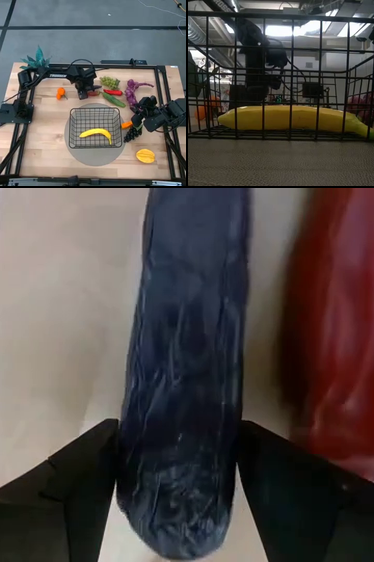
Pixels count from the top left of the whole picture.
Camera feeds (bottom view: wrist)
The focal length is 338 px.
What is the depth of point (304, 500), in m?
0.066
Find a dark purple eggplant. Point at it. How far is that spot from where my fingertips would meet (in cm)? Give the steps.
Where the fingertips would meet: at (179, 435), depth ≈ 11.0 cm
Dark purple eggplant: at (176, 343), depth ≈ 9.1 cm
Forward = object depth - fingertip depth = 9.1 - 11.0 = -1.9 cm
Right of the fingertips ≈ -0.2 cm
Down from the fingertips ≈ -2.8 cm
Straight-line distance = √(forward² + right² + down²) = √((-1.9)² + (-0.2)² + (-2.8)²) = 3.4 cm
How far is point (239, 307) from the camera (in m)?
0.091
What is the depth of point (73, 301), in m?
0.117
